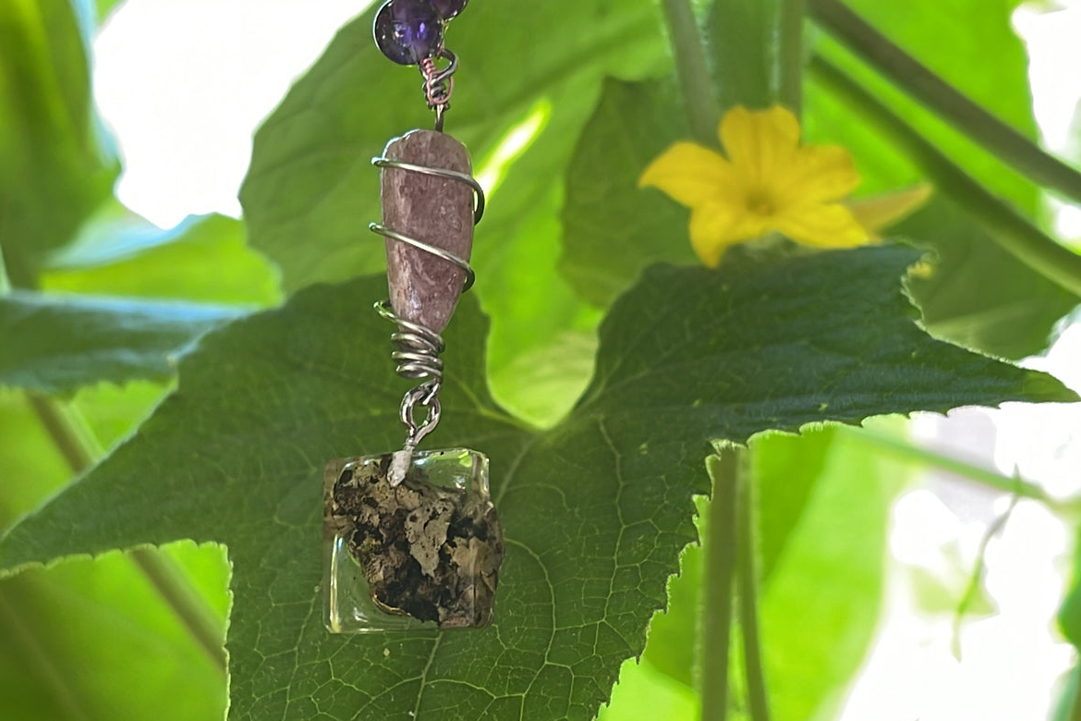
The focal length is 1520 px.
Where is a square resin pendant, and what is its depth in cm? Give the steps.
Pixel: (409, 543)
Edge pixels: (346, 633), (472, 451)
Size in pixels = sqrt((472 - 346)^2 + (633 - 451)^2) = 221 px
True size ≈ 2.3 cm
Distance = focal length * true size / size in pixels = 1520 * 2.3 / 221 = 15.8 cm
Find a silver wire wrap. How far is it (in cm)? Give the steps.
Pixel: (411, 334)
Edge pixels: (394, 482), (451, 66)
Size in pixels = sqrt((451 - 394)^2 + (482 - 66)^2) = 420 px
True size ≈ 4.6 cm
Distance = focal length * true size / size in pixels = 1520 * 4.6 / 420 = 16.6 cm
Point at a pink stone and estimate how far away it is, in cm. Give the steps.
Pixel: (427, 225)
Edge pixels: (427, 131), (427, 326)
Size in pixels = 326 - 131 = 195 px
True size ≈ 2.1 cm
Distance = focal length * true size / size in pixels = 1520 * 2.1 / 195 = 16.4 cm
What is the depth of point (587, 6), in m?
0.23
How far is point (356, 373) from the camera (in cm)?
18.7
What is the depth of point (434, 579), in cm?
15.6
